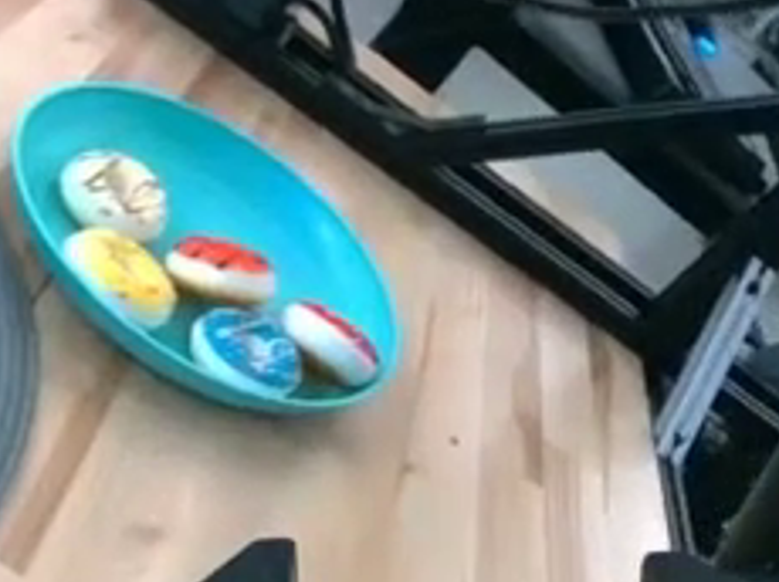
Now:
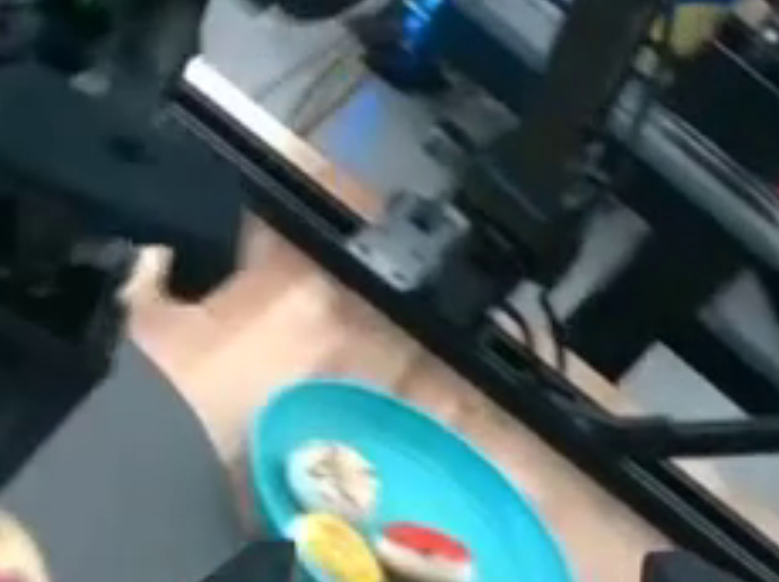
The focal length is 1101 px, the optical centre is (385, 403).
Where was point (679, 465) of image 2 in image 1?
[492, 168]
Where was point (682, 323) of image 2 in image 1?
[499, 24]
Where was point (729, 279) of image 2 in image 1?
out of view
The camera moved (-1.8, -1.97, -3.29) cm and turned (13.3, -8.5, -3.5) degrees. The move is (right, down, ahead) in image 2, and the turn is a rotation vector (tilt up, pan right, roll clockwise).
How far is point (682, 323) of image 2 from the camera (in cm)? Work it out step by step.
Same point in image 1: (499, 24)
Lens distortion: small
Without the rotation = (499, 24) rotated by (-13.3, 8.5, 3.5) degrees = (673, 299)
Shift in y = 299 − 323 = -24 px
Pixels from centre = 299 − 403 = -104 px
Depth = (focal length × move down − pixels from centre × move ahead) ÷ shift = (1101 × (-1.97) − (-104) × (-3.29)) ÷ (-24) = (-2168.97 − 342.16) ÷ (-24) = -2511.13 ÷ (-24) = 104.6 cm
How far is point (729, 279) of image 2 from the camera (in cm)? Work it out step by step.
Same point in image 1: out of view, so can't triangulate
Depth ≈ 100.4 cm
